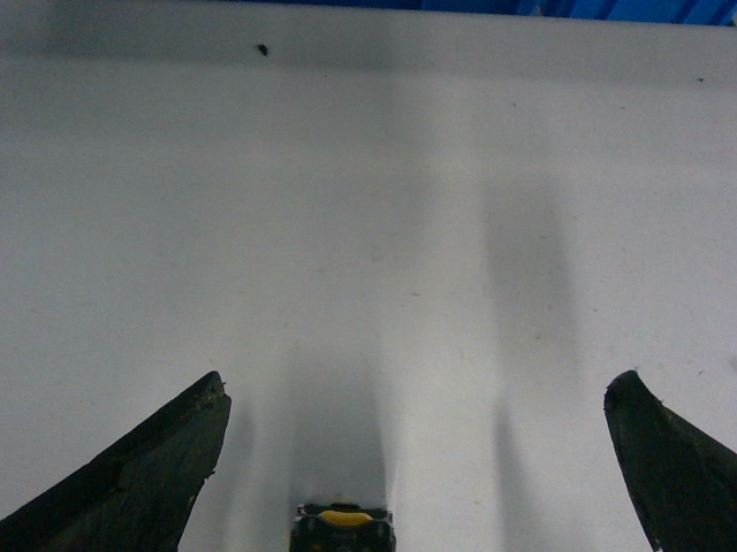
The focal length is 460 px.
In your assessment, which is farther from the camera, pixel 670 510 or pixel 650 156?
pixel 650 156

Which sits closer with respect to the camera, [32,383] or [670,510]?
[670,510]

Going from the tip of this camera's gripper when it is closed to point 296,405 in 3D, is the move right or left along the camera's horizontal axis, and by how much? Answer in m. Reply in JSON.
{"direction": "left", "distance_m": 0.036}

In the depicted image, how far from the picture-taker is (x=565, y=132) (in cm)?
20.0

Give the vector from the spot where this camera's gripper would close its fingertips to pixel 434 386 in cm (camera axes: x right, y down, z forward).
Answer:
(1.2, 1.3, 6.5)

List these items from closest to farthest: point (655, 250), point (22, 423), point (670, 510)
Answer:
1. point (670, 510)
2. point (22, 423)
3. point (655, 250)

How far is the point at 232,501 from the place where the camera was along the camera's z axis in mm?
152

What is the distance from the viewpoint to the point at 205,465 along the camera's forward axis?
0.307 feet

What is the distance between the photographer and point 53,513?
6.5 cm

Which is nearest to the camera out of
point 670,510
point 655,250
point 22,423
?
point 670,510

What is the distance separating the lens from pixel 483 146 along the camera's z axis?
0.195 m

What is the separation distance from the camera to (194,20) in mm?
204

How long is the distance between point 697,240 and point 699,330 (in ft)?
0.125

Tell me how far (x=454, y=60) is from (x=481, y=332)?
0.123 meters

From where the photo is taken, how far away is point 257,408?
0.161m

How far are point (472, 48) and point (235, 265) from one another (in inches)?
5.62

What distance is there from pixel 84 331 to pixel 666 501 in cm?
17.7

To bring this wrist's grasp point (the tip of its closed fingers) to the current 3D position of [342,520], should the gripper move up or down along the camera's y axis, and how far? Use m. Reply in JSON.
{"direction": "down", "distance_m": 0.052}

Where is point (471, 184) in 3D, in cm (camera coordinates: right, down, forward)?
(4.0, -4.2, 19.0)

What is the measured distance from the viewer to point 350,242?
0.590ft

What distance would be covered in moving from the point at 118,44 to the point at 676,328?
0.258 meters

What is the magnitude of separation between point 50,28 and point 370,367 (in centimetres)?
19.8

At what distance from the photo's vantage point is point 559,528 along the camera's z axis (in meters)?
0.156

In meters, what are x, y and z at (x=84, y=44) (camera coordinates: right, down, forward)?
(-0.124, -0.104, 0.198)

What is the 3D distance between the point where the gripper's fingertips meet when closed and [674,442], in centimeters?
4.8

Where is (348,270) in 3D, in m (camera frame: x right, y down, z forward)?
(-0.010, -0.006, 0.176)

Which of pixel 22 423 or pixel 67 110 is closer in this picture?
pixel 22 423
